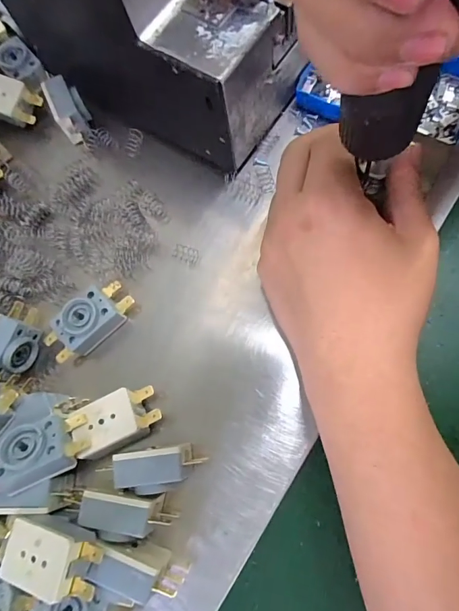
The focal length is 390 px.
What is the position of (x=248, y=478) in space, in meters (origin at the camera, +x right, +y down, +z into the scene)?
(0.010, 0.098, 0.213)

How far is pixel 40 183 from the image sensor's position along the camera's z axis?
0.964 feet

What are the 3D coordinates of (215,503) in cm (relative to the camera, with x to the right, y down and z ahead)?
(-0.8, 11.1, 21.2)

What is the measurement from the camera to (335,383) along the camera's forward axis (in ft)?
0.584

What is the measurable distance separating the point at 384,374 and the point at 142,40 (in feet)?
0.688

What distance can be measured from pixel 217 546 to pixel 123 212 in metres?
0.216

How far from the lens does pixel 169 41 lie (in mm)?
207

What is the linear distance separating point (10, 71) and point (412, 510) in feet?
1.264

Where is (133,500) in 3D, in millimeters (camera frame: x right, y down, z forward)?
(-49, 100, 195)

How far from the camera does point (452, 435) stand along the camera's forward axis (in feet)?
0.745

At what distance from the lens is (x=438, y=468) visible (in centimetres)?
16.3

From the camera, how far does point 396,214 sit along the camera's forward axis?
19.5 centimetres

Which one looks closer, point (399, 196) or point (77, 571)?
point (77, 571)

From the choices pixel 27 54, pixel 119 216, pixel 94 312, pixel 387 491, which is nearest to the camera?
pixel 387 491

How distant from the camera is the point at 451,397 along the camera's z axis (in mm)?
233

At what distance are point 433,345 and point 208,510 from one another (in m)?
0.169

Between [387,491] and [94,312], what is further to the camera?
[94,312]

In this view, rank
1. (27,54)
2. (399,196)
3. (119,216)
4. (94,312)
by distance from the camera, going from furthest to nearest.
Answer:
(27,54) > (119,216) > (94,312) > (399,196)

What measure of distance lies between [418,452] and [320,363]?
2.23 inches

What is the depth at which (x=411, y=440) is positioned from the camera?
0.166 metres

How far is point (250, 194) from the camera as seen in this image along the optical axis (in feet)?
0.881

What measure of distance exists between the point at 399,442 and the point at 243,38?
0.211 metres

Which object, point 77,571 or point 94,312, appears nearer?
point 77,571
